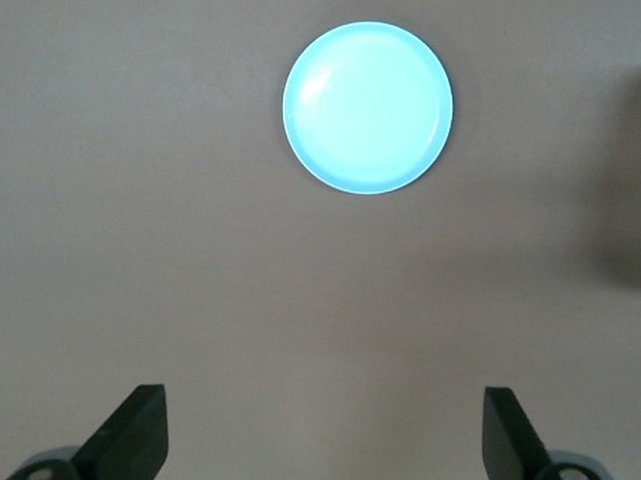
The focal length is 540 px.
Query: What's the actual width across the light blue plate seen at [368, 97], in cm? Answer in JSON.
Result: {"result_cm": 18.4}
